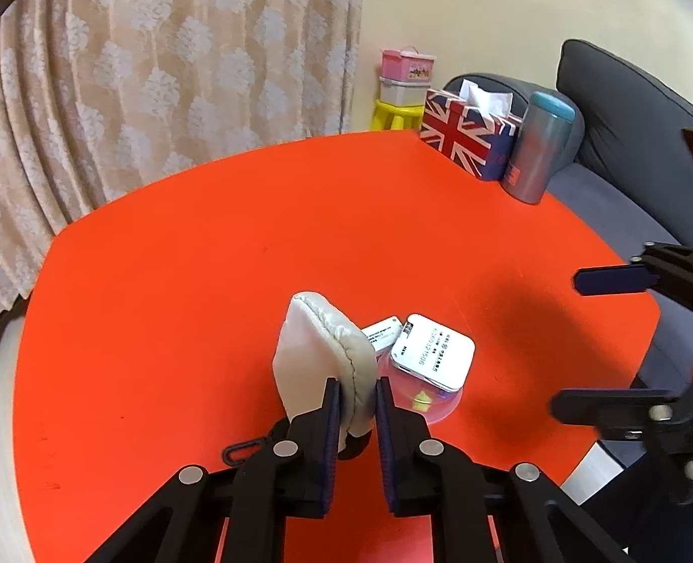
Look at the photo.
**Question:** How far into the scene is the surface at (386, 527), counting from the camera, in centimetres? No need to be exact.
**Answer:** 13

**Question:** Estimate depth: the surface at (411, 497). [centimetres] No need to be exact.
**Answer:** 6

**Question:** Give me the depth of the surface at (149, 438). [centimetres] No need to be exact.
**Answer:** 15

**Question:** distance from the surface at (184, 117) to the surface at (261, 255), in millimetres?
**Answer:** 938

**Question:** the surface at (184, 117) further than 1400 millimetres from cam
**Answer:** No

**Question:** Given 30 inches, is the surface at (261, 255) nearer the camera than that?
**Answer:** Yes

